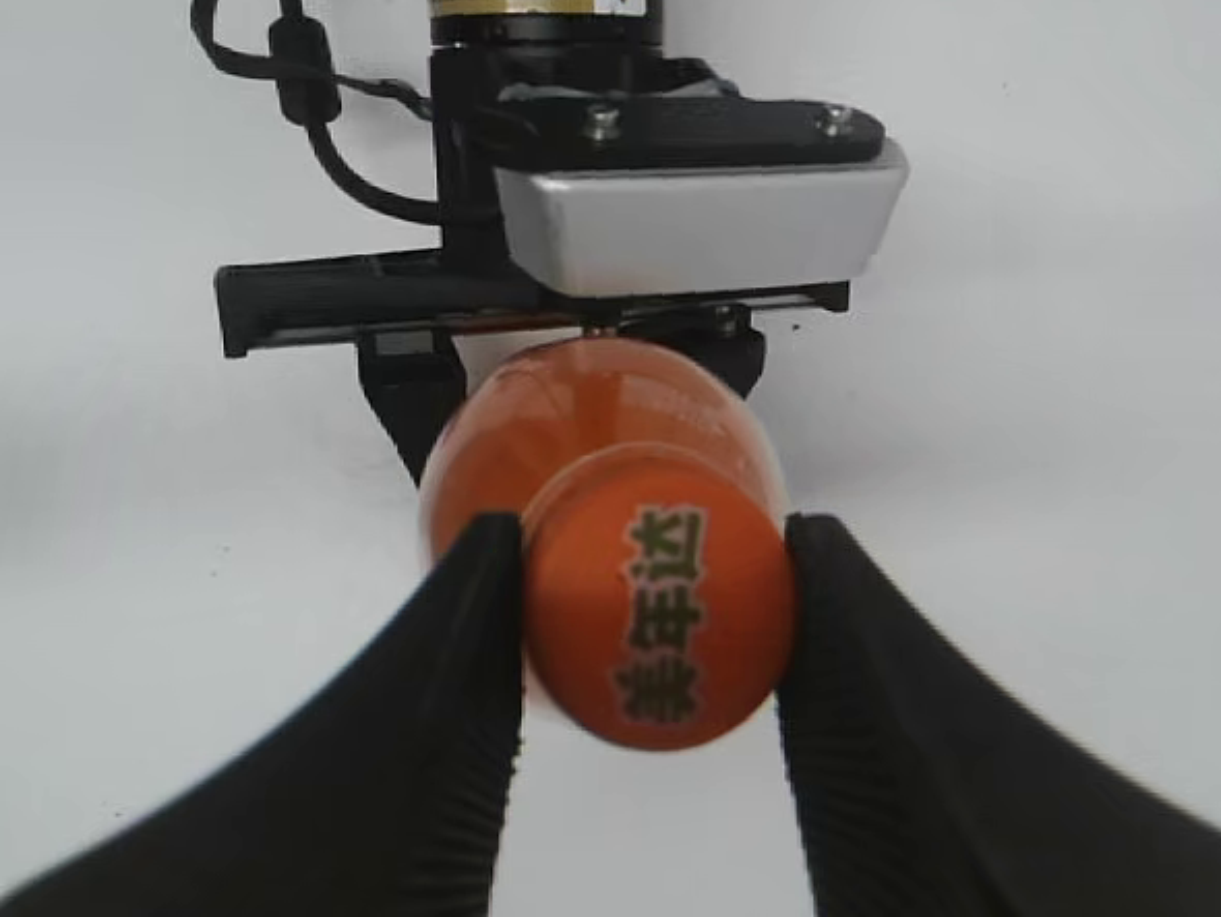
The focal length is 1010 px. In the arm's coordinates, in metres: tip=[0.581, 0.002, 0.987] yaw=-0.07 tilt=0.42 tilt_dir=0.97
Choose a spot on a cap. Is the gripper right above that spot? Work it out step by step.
Cap: at (659, 624)
Spot straight below the gripper: (659, 601)
Offset right in the picture ≈ -0.004 m
Offset up in the picture ≈ 0.003 m
Picture right, in the arm's axes = (cos(yaw), sin(yaw)) = (cos(-0.07), sin(-0.07)) = (0.998, -0.070)
Picture up, in the arm's axes = (-sin(yaw), cos(yaw)) = (0.070, 0.998)
Move = offset right * picture right + offset up * picture up = -0.004 * (0.998, -0.070) + 0.003 * (0.070, 0.998) = (-0.004, 0.003) m
Target = tip + move = (0.581, 0.002) + (-0.004, 0.003) = (0.577, 0.005) m
Length of the move = sqrt((-0.004)^2 + 0.003^2) = 0.005 m
Lined up (within 0.02 m)? 0.005 < 0.02, so yes
